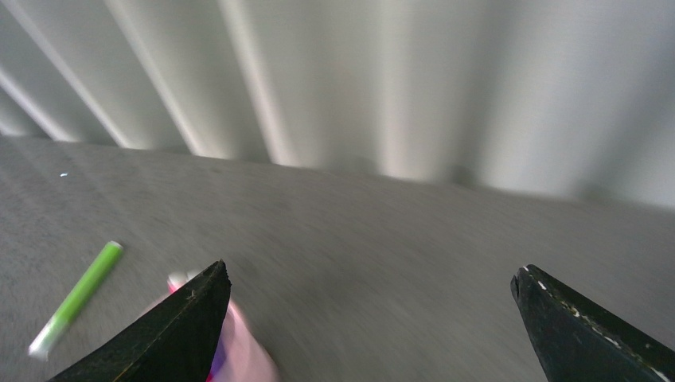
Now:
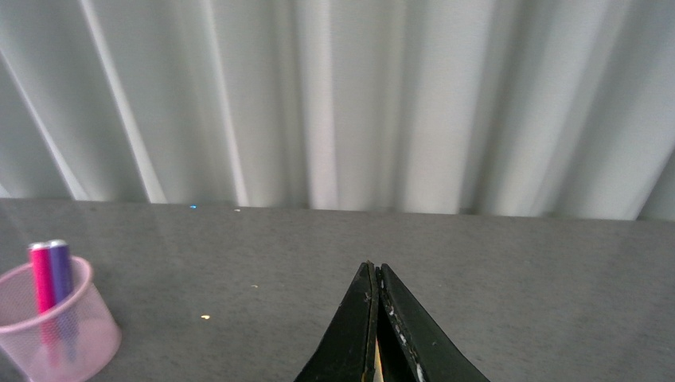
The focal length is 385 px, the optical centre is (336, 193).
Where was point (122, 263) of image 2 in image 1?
[256, 247]
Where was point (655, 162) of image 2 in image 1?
out of view
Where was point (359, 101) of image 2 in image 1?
[618, 20]
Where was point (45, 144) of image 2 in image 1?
[152, 83]
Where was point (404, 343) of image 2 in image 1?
on the gripper
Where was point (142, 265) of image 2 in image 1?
[280, 252]
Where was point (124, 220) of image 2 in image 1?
[250, 179]
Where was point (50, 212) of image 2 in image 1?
[167, 161]
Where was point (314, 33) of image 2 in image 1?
out of view
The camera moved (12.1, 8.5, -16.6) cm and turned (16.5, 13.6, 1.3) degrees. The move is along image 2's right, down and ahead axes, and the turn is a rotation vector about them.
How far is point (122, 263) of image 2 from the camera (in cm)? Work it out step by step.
Match in image 1: (256, 247)
Lens distortion: small
Corrected for the turn = (256, 247) rotated by (-16.5, -13.6, -1.3) degrees = (143, 383)
Shift in y = 383 - 263 = 120 px
Pixels from centre = 383 - 193 = 190 px
Depth = (focal length * move down - pixels from centre * move ahead) / shift = (385 * 8.5 - 190 * (-16.6)) / 120 = (3272.5 - (-3154)) / 120 = 6426.5 / 120 = 53.6 cm
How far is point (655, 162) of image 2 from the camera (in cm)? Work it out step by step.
Match in image 1: out of view, so can't triangulate
Estimated depth: about 54.3 cm
